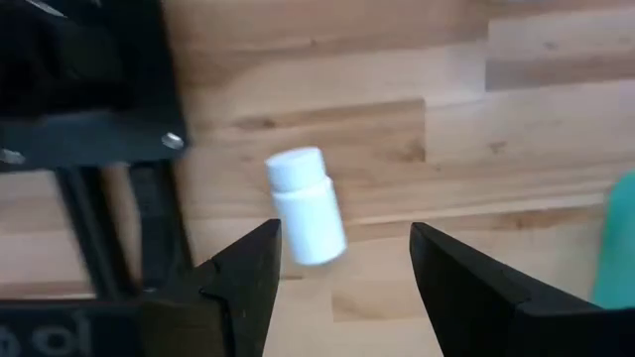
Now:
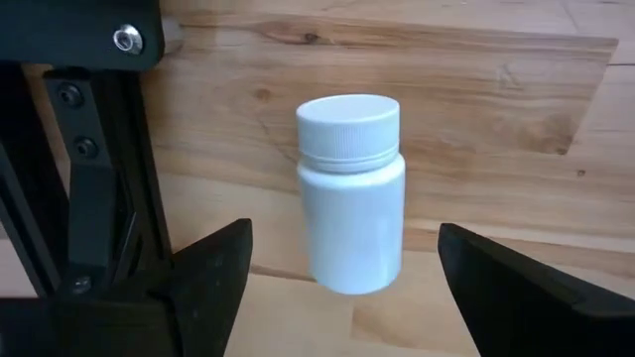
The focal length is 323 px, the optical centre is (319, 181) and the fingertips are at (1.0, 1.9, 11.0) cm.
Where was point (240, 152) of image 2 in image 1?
[237, 196]
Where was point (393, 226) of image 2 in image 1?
[333, 217]
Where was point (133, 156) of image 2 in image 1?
[173, 209]
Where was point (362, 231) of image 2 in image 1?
[316, 221]
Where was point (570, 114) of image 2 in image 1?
[416, 138]
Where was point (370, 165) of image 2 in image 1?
[311, 183]
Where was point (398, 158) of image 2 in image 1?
[326, 178]
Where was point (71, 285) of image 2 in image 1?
[142, 291]
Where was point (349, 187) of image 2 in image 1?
[304, 197]
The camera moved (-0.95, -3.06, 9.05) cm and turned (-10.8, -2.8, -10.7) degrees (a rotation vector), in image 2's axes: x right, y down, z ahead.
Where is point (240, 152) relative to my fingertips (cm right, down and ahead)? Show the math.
Same point in image 1: (237, 196)
Lens distortion: small
Corrected for the turn = (237, 196) rotated by (10.8, 2.8, 10.7) degrees = (257, 121)
Shift in y = 121 - 152 = -31 px
Pixels from centre = 121 - 181 = -60 px
Depth = (focal length · move down - pixels from centre · move ahead) / shift = (323 · (-3.06) - (-60) · 9.05) / (-31) = (-988.38 - (-543)) / (-31) = -445.38 / (-31) = 14.4 cm
Right of the camera = (x - centre x) · depth / focal length = (240 - 319) · 14.4 / 323 = -3.5 cm
Down from the camera = (y - centre y) · depth / focal length = (152 - 181) · 14.4 / 323 = -1.3 cm
From the fingertips = (right, down, depth) - fingertips = (-3.5, -1.3, 14.4) - (1.0, 1.9, 11.0) = (-4.5, -3.2, 3.4) cm
Between the fingers? no
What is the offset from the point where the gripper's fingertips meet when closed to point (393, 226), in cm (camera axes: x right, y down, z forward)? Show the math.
Same point in image 1: (333, 217)
Lens distortion: small
Corrected for the turn = (333, 217) rotated by (10.8, 2.8, 10.7) degrees = (347, 160)
Shift in y = 160 - 226 = -66 px
Pixels from centre = 160 - 181 = -21 px
Depth = (focal length · move down - pixels from centre · move ahead) / shift = (323 · (-3.06) - (-21) · 9.05) / (-66) = (-988.38 - (-190.05)) / (-66) = -798.33 / (-66) = 12.1 cm
Right of the camera = (x - centre x) · depth / focal length = (393 - 319) · 12.1 / 323 = 2.8 cm
Down from the camera = (y - centre y) · depth / focal length = (226 - 181) · 12.1 / 323 = 1.7 cm
From the fingertips = (right, down, depth) - fingertips = (2.8, 1.7, 12.1) - (1.0, 1.9, 11.0) = (1.8, -0.2, 1.1) cm
Between the fingers? maybe
